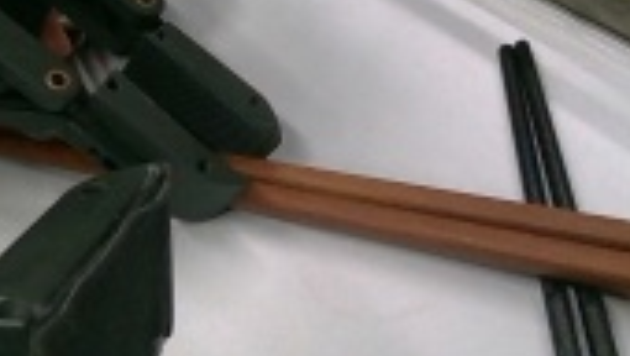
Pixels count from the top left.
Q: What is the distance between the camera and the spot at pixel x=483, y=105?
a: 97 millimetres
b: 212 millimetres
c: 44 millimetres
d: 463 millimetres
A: b
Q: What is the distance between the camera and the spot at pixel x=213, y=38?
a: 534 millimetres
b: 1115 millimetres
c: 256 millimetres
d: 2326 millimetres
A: c
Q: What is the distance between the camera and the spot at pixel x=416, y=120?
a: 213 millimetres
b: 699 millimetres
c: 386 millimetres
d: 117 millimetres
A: a
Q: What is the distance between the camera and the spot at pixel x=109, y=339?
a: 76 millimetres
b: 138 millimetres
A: a
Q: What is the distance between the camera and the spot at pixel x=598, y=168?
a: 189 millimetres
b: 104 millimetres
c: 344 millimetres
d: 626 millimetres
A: a
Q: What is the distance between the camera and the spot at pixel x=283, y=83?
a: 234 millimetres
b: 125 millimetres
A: a
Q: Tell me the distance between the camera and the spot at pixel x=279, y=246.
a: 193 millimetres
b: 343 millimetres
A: a
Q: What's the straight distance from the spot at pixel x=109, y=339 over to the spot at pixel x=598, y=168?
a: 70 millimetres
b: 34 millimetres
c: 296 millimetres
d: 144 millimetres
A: d
